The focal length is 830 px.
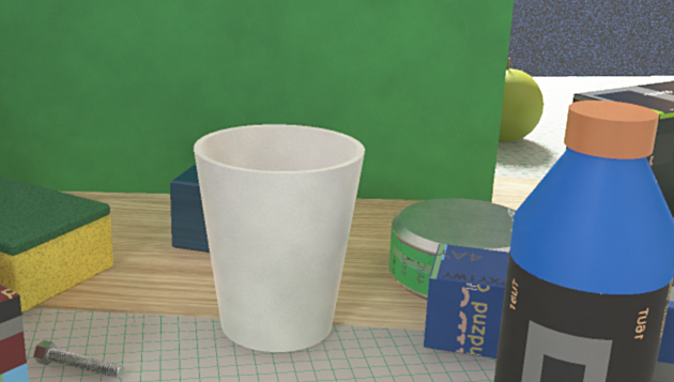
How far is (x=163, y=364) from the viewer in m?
0.39

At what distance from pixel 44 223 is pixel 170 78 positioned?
170mm

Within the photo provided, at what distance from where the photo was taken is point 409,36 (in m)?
0.57

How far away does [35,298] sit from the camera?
42.5 cm

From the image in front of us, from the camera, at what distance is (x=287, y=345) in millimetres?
395

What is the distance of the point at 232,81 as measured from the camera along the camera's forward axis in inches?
22.51

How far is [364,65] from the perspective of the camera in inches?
22.50

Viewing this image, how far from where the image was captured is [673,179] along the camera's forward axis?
57.7 cm

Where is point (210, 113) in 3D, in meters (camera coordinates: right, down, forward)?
(-0.089, -0.054, 0.579)

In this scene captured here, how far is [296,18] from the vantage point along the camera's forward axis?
1.834ft

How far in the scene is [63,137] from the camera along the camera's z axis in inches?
22.86

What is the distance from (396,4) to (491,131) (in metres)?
0.11

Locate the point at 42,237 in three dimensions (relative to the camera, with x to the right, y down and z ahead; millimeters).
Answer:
(-151, 24, 421)

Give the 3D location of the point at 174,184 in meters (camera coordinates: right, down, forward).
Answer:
(-0.096, -0.004, 0.492)

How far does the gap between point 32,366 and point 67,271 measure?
7.5cm
